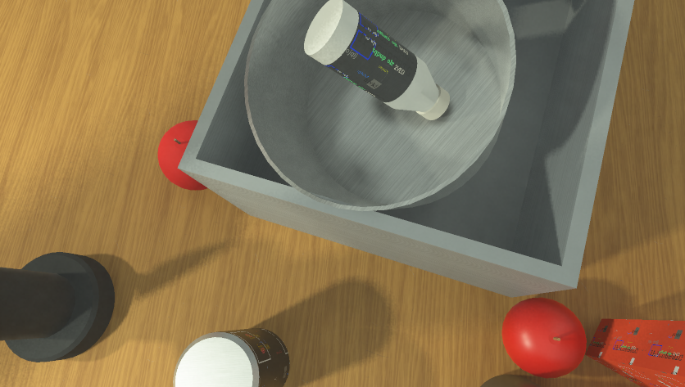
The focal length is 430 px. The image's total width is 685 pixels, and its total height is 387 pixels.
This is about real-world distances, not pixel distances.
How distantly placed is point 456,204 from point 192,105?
0.35 meters

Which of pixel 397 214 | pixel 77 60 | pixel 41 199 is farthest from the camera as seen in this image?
pixel 77 60

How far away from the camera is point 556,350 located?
14.29 inches

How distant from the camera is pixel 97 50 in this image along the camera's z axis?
594 millimetres

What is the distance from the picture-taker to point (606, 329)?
401 mm

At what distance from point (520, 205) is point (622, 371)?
177mm

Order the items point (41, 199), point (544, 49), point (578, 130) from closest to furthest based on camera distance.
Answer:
point (578, 130) < point (544, 49) < point (41, 199)

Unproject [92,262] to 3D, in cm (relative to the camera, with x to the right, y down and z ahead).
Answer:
(-28.6, 7.9, 49.2)

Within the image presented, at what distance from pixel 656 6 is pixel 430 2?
0.32 metres

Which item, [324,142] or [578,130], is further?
[324,142]

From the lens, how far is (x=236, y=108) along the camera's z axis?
14.86 inches

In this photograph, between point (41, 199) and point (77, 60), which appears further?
point (77, 60)

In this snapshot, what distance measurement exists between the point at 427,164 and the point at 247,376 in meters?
0.24

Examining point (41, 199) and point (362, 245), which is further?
point (41, 199)

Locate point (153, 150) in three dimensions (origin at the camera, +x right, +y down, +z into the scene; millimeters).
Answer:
(-238, -54, 539)

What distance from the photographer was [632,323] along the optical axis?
0.36 meters

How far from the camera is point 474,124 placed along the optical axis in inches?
15.26

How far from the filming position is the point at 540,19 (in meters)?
0.52

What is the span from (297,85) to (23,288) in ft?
1.05

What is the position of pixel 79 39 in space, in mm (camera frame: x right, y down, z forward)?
(-371, -217, 603)

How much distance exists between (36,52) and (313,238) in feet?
1.60

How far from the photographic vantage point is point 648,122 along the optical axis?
46.9 cm

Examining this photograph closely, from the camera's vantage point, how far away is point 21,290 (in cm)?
40.0
